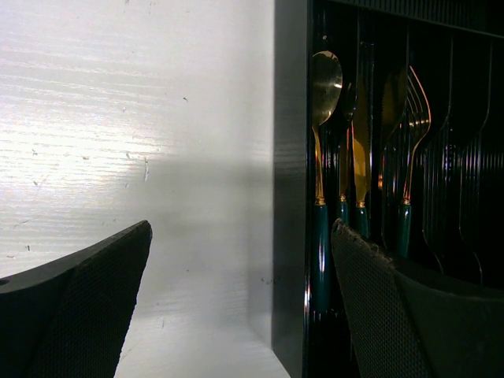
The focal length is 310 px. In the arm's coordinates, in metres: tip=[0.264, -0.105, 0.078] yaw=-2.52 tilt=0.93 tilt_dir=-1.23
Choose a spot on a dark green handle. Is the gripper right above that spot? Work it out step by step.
Dark green handle: at (320, 253)
Going straight down, the gripper lands at: (209, 215)
Offset right in the picture ≈ 0.075 m
Offset up in the picture ≈ -0.028 m
Picture right, in the arm's axes = (cos(yaw), sin(yaw)) = (cos(-2.52), sin(-2.52)) = (-0.813, -0.582)
Picture up, in the arm's axes = (-sin(yaw), cos(yaw)) = (0.582, -0.813)
Move = offset right * picture right + offset up * picture up = 0.075 * (-0.813, -0.582) + (-0.028) * (0.582, -0.813) = (-0.077, -0.021) m
New position = tip + move = (0.264, -0.105) + (-0.077, -0.021) = (0.187, -0.126) m
Length of the move = sqrt((-0.077)^2 + (-0.021)^2) = 0.080 m
Lined up (within 0.02 m)? 0.080 >= 0.02, so no
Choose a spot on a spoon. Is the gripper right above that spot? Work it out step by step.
Spoon: at (327, 75)
Going straight down, the gripper lands at: (209, 215)
Offset right in the picture ≈ 0.069 m
Offset up in the picture ≈ 0.093 m
Picture right, in the arm's axes = (cos(yaw), sin(yaw)) = (cos(-2.52), sin(-2.52)) = (-0.813, -0.582)
Picture up, in the arm's axes = (-sin(yaw), cos(yaw)) = (0.582, -0.813)
Move = offset right * picture right + offset up * picture up = 0.069 * (-0.813, -0.582) + 0.093 * (0.582, -0.813) = (-0.002, -0.116) m
New position = tip + move = (0.264, -0.105) + (-0.002, -0.116) = (0.262, -0.221) m
Length of the move = sqrt((-0.002)^2 + (-0.116)^2) = 0.116 m
Lined up (within 0.02 m)? 0.116 >= 0.02, so no
